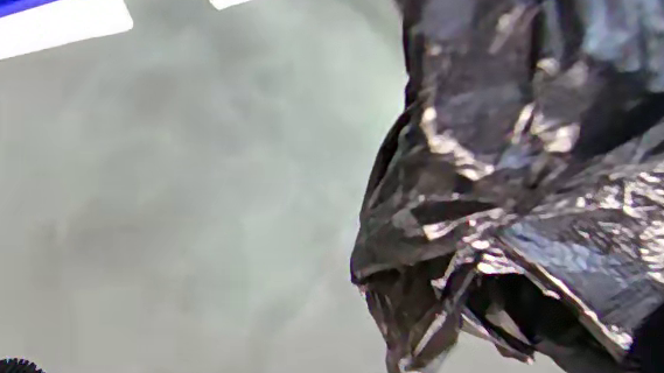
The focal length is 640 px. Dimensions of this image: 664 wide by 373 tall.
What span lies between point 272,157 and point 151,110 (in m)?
0.16

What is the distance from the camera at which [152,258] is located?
0.62 m

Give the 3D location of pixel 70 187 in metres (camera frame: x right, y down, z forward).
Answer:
(-0.250, -0.003, 0.586)

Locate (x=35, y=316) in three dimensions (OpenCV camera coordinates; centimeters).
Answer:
(-26.3, 11.5, 52.5)

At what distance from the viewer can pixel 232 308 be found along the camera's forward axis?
0.66m

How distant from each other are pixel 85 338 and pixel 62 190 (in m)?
0.14

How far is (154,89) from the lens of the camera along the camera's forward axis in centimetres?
69.0

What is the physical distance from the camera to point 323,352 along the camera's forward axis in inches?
27.99

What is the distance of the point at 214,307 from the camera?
2.113 ft

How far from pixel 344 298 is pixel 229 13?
1.214 ft

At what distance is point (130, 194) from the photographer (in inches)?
24.70

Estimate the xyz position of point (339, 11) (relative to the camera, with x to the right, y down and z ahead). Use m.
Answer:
(0.001, -0.235, 0.937)

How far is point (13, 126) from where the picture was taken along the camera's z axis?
56.3 cm

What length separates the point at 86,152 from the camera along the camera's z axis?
24.01 inches

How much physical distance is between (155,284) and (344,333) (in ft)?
0.78

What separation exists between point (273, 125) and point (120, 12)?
0.22 metres

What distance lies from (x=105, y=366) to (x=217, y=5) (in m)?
0.46

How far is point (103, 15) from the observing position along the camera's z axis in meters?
0.67
